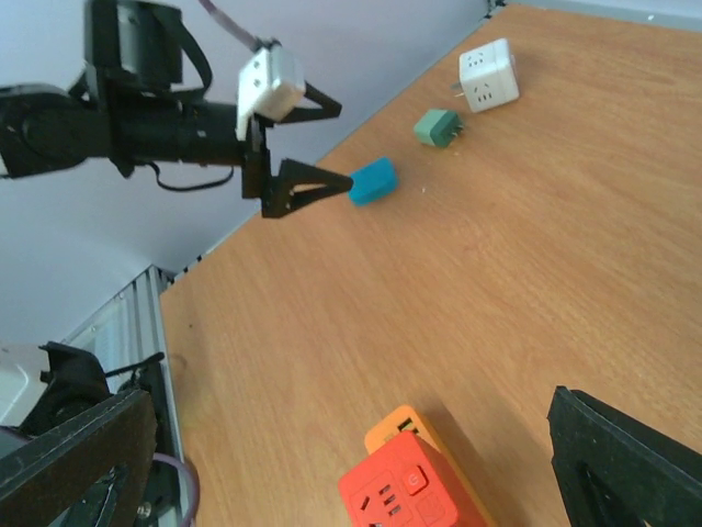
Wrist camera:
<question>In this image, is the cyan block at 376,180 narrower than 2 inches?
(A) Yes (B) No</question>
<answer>(B) No</answer>
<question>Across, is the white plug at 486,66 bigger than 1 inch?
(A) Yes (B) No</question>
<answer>(A) Yes</answer>
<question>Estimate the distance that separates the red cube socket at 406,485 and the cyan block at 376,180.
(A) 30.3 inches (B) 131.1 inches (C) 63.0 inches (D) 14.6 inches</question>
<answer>(D) 14.6 inches</answer>
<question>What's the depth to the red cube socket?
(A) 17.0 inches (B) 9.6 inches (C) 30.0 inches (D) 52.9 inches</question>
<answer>(B) 9.6 inches</answer>
